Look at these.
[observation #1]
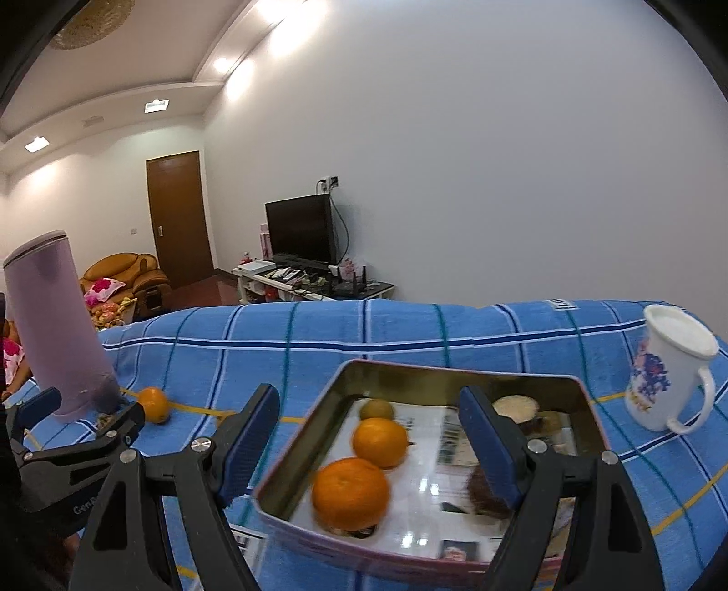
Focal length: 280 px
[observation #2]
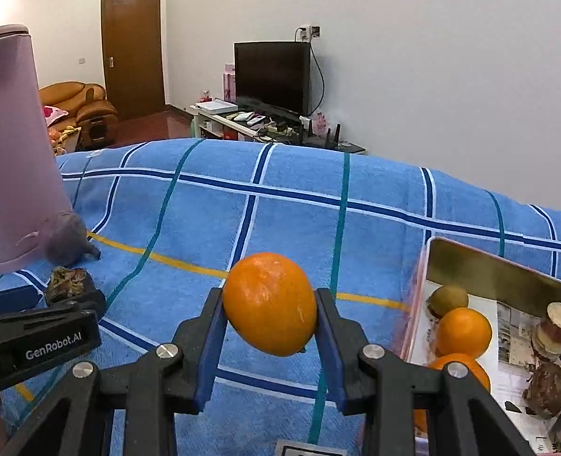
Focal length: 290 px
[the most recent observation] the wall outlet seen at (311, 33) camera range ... 56.0 in
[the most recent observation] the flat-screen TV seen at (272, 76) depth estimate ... 65.1 in
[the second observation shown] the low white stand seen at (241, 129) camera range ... 65.6 in
